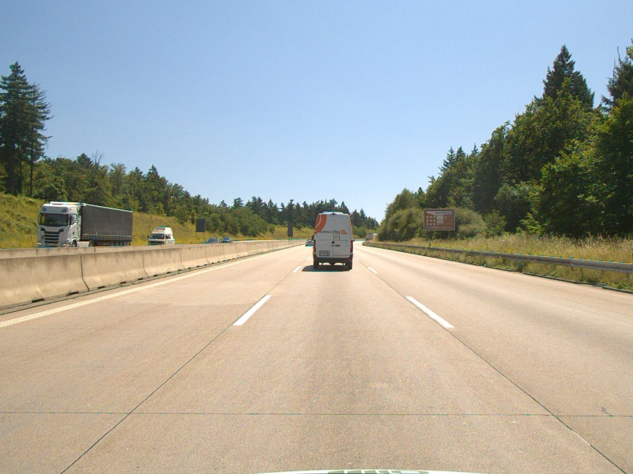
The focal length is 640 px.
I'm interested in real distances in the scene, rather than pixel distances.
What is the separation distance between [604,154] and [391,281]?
122ft

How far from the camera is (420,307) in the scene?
1383 centimetres

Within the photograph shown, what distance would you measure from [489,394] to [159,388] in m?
3.23

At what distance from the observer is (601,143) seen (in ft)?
197

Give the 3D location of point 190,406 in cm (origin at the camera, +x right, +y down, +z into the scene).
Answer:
(-111, 144, 575)

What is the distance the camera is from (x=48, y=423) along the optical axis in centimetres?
518

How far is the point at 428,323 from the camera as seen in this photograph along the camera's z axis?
37.0 ft

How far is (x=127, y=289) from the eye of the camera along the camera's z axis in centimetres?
1813

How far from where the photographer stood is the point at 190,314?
12.5 m

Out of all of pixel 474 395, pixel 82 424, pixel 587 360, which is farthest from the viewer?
pixel 587 360

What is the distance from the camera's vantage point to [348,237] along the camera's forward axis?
29332mm

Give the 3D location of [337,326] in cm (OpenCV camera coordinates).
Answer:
(36, 145, 1089)

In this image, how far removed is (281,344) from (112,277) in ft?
40.3

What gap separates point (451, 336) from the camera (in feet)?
31.8

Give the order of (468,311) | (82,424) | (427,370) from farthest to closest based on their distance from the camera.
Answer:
1. (468,311)
2. (427,370)
3. (82,424)

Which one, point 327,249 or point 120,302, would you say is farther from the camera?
point 327,249

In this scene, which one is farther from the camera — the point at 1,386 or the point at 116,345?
the point at 116,345

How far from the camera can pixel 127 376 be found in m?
7.00

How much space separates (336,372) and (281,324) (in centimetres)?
400

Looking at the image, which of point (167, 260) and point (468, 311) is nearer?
point (468, 311)

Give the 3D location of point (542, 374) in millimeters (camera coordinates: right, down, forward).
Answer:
(2533, 1467, 7057)

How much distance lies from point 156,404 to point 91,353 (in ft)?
9.40

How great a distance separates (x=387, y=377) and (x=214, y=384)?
1.84 meters
